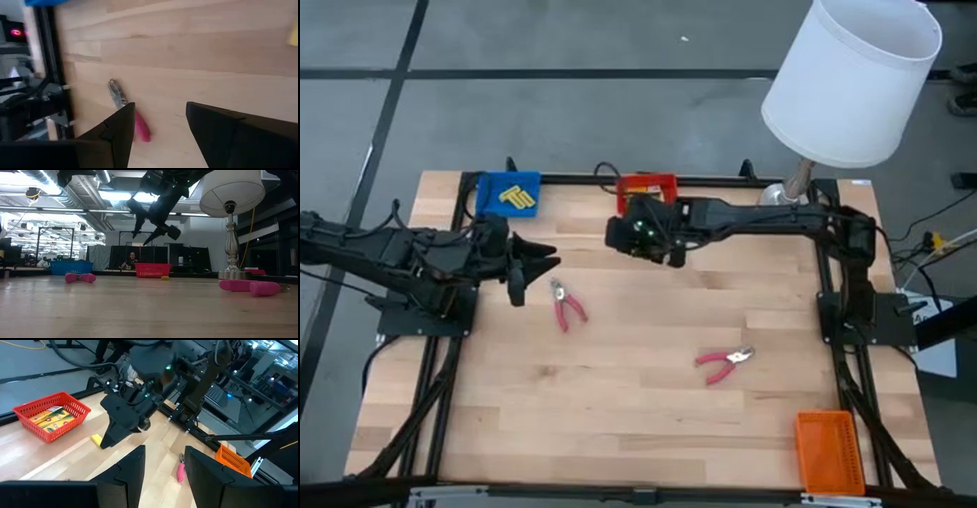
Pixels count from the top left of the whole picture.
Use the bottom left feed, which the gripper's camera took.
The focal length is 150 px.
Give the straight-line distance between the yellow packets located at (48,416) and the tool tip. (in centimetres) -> 42.4
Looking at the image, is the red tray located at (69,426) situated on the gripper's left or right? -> left
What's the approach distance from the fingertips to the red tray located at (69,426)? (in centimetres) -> 30.0
